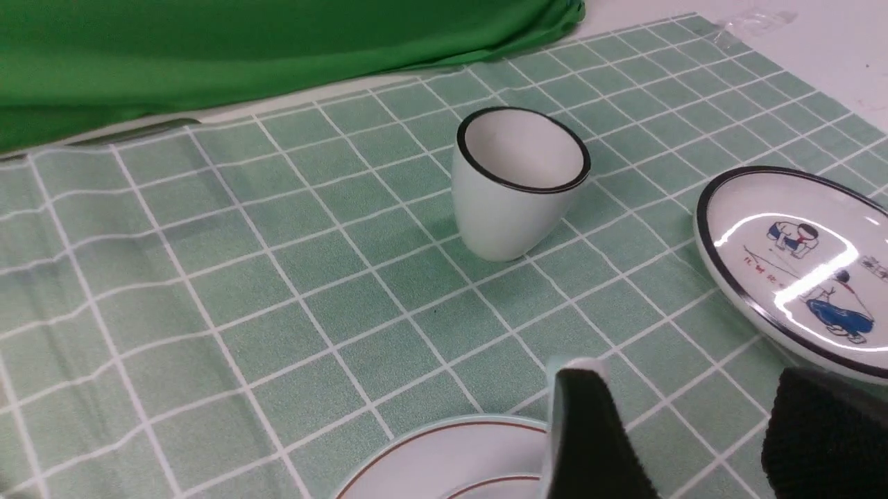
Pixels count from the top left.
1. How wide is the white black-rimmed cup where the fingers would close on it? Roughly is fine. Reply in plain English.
Measured across, the white black-rimmed cup comes to 3 inches.
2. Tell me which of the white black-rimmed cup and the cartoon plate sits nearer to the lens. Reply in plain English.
Between the cartoon plate and the white black-rimmed cup, the nearer to the camera turns out to be the white black-rimmed cup.
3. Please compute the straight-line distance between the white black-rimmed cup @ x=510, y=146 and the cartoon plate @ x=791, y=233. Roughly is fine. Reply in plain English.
Measured in 3D, the distance from the white black-rimmed cup @ x=510, y=146 to the cartoon plate @ x=791, y=233 is 9 inches.
